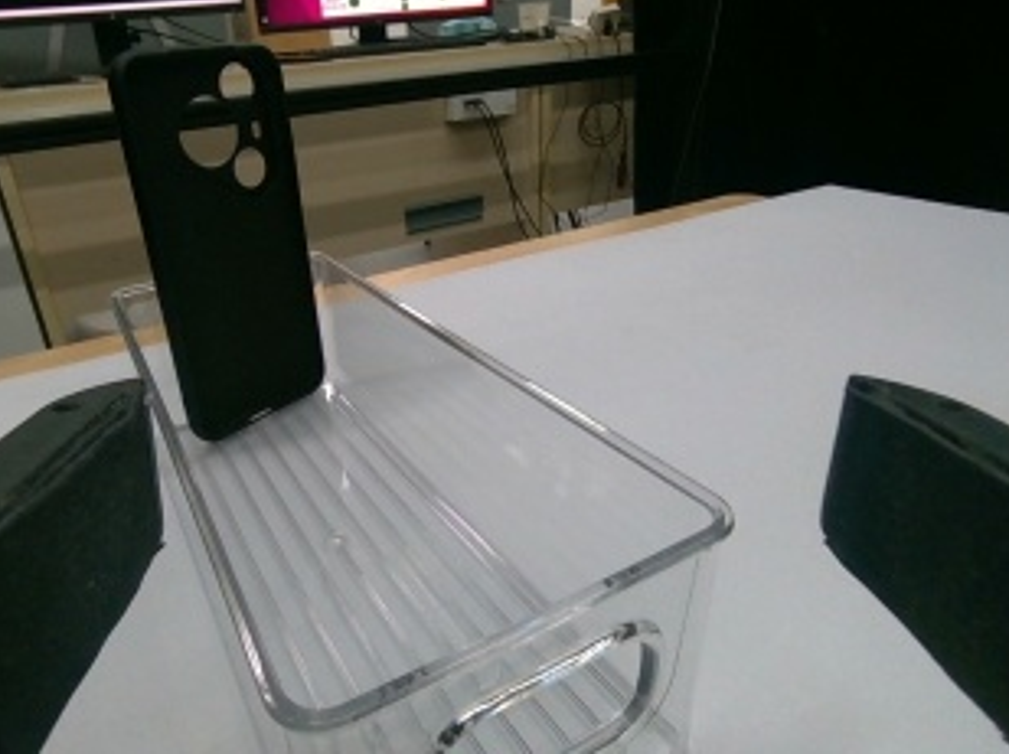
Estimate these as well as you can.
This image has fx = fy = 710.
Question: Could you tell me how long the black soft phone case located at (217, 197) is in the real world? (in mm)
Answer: 163 millimetres

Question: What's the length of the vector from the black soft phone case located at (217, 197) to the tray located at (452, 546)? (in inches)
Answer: 6.9 inches

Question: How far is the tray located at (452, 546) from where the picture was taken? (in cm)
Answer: 25.4 centimetres

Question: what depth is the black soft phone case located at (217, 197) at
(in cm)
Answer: 30.2 centimetres

